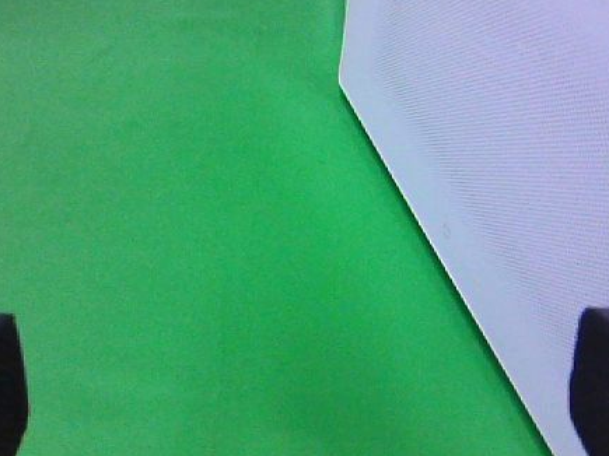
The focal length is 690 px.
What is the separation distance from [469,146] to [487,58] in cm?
5.5

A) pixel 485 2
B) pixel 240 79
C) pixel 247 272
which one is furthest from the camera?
pixel 240 79

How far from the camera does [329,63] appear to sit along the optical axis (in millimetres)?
574

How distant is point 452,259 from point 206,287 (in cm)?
15.4

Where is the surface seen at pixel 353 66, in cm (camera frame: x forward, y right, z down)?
(50.9, 3.7, -12.1)

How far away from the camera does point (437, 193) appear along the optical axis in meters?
0.429

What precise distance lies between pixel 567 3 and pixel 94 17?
1.473 feet

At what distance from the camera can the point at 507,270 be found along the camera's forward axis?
37.2 centimetres

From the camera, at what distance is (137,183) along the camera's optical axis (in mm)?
485

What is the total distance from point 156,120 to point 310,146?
0.120 metres

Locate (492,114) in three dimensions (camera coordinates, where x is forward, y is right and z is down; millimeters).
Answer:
(349, 95, -58)

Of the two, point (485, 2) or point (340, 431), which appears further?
point (340, 431)

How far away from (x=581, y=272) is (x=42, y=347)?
0.294 meters

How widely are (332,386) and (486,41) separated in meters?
0.205

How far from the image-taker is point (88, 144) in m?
0.507

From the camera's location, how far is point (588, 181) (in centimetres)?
29.2

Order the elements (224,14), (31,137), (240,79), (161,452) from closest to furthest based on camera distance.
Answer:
(161,452) < (31,137) < (240,79) < (224,14)

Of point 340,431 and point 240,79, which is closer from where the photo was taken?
point 340,431

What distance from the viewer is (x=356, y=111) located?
1.729 feet

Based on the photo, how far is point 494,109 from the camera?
1.133 feet

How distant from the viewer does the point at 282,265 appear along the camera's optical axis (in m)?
0.447

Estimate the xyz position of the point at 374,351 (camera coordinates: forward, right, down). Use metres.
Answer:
(0.412, 0.041, 0.072)
